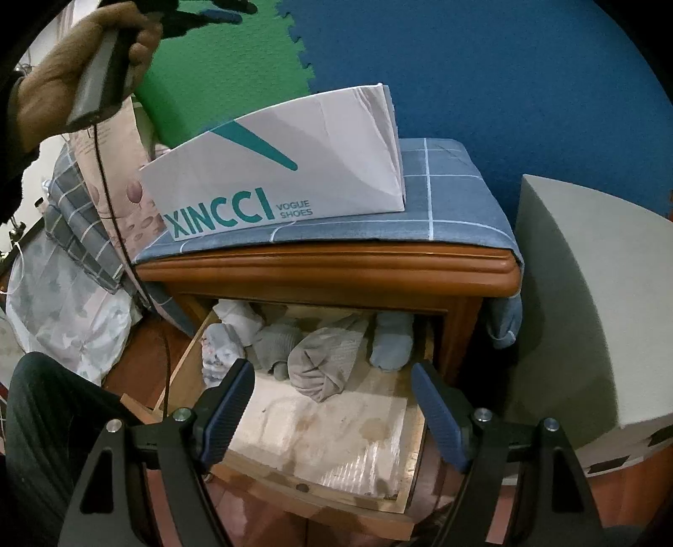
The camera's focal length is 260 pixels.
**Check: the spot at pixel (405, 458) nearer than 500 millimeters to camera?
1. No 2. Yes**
2. Yes

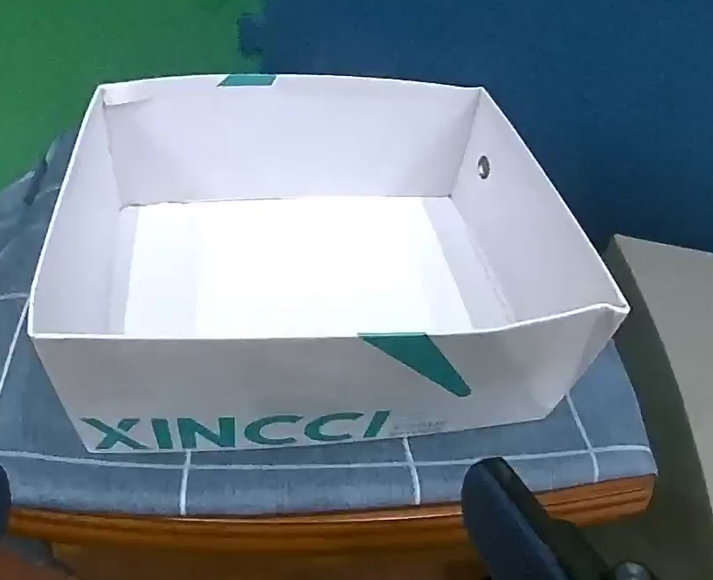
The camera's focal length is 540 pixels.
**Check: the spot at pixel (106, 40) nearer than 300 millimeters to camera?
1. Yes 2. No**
2. No

